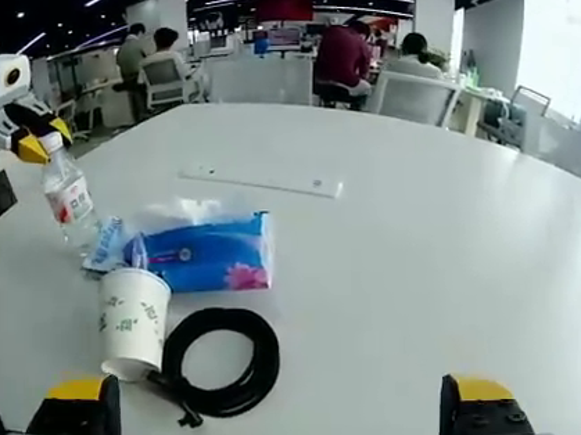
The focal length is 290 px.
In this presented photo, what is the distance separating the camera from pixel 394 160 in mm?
640

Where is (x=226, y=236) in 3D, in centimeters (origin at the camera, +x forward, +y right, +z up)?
(28.2, -6.2, -1.8)

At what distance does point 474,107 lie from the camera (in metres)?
2.56

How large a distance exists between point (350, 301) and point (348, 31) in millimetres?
2390

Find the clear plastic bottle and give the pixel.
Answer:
(68, 202)

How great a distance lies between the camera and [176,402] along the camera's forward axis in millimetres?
201

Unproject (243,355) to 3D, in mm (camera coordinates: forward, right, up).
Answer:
(246, -42, -127)

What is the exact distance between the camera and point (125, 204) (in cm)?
46.6

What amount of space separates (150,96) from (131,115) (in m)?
1.17

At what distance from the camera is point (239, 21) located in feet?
10.13

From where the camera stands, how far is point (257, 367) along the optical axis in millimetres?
230

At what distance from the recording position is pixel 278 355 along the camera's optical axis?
0.794 feet

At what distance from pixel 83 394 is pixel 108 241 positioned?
0.34m

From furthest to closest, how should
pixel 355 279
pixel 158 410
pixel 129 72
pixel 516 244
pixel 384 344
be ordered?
pixel 129 72
pixel 516 244
pixel 355 279
pixel 384 344
pixel 158 410

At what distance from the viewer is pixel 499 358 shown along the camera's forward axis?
23.3cm

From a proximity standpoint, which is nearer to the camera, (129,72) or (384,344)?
(384,344)

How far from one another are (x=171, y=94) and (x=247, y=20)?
1522 mm

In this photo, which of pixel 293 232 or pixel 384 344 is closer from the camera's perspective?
pixel 384 344
